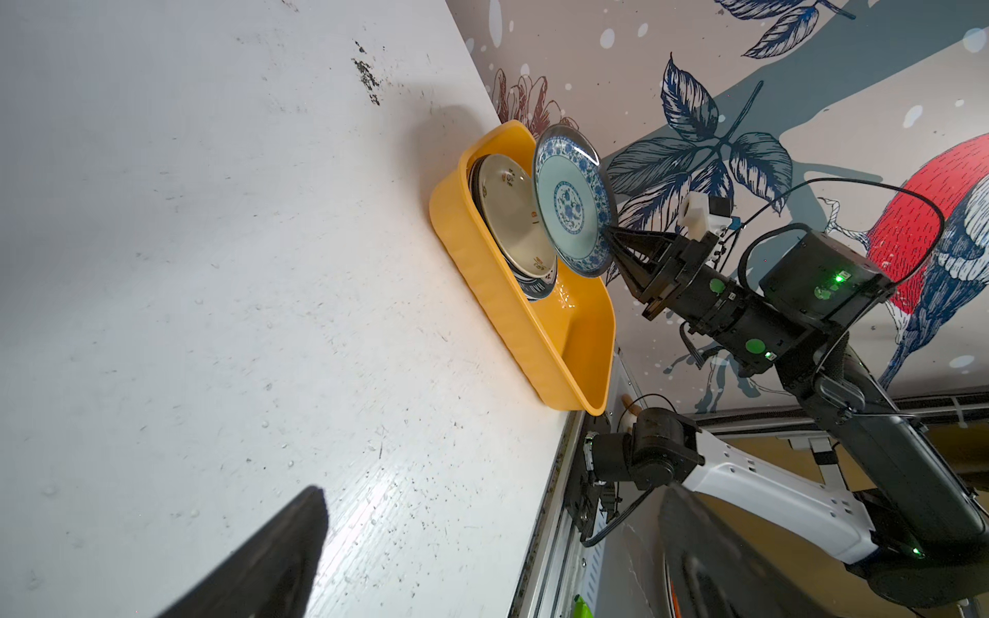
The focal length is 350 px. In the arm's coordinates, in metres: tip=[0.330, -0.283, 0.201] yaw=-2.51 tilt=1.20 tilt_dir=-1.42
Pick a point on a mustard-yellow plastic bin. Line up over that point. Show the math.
Mustard-yellow plastic bin: pixel (547, 348)
Where the gripper would land: (238, 508)
Error right in the picture ≈ 0.240 m
Error up in the picture ≈ 0.145 m
Picture right, in the arm's axes = (cos(yaw), sin(yaw)) = (cos(-2.51), sin(-2.51)) = (-0.807, -0.590)
Picture up, in the arm's axes = (-sin(yaw), cos(yaw)) = (0.590, -0.807)
Move = error right × picture right + error up × picture up = 0.240 × (-0.807, -0.590) + 0.145 × (0.590, -0.807) = (-0.108, -0.259) m
Target = tip + move = (0.330, -0.283) + (-0.108, -0.259) = (0.222, -0.542) m
Length of the move = √((-0.108)² + (-0.259)²) = 0.281 m
Lined up before the move (within 0.02 m)? 0.281 ≥ 0.02, so no
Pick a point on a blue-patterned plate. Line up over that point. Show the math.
Blue-patterned plate: pixel (575, 196)
Where the gripper would land: (238, 508)
Error right in the picture ≈ 0.195 m
Error up in the picture ≈ 0.280 m
Picture right, in the arm's axes = (cos(yaw), sin(yaw)) = (cos(-2.51), sin(-2.51)) = (-0.807, -0.590)
Picture up, in the arm's axes = (-sin(yaw), cos(yaw)) = (0.590, -0.807)
Move = error right × picture right + error up × picture up = 0.195 × (-0.807, -0.590) + 0.280 × (0.590, -0.807) = (0.008, -0.341) m
Target = tip + move = (0.330, -0.283) + (0.008, -0.341) = (0.338, -0.624) m
Length of the move = √(0.008² + (-0.341)²) = 0.341 m
Lined up before the move (within 0.02 m)? 0.341 ≥ 0.02, so no
